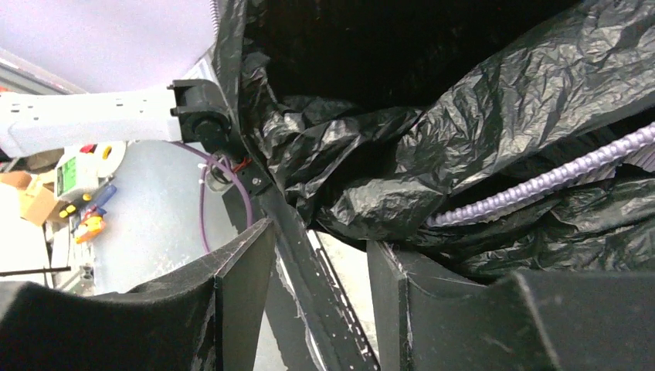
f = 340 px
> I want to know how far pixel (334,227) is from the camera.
10.7cm
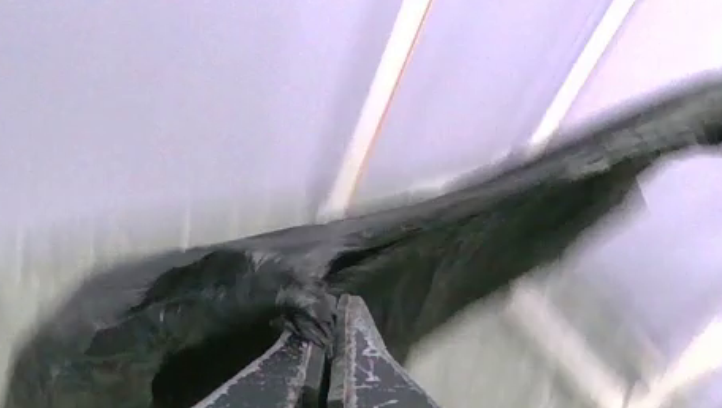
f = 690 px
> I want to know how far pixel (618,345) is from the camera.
93.3cm
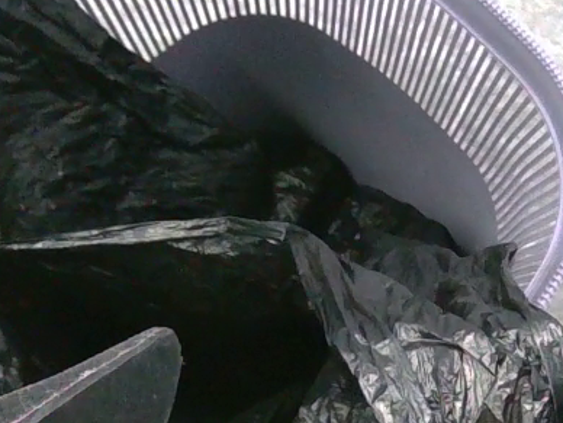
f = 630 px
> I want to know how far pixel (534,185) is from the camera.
28.1cm
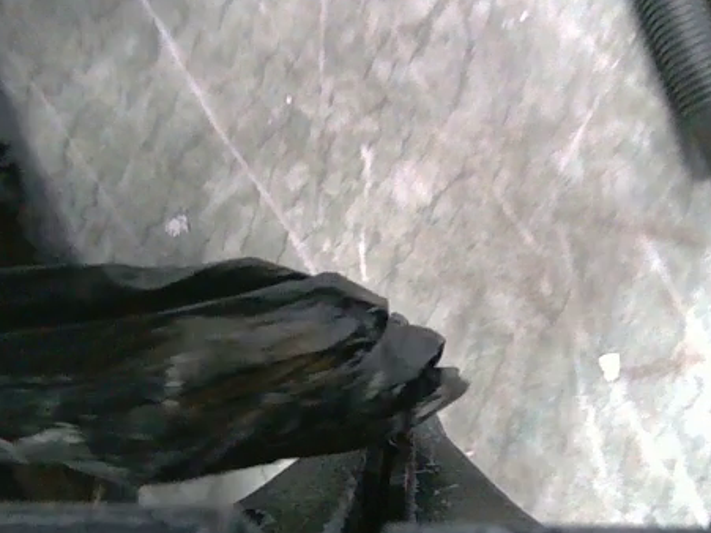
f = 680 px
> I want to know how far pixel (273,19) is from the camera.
23.0cm
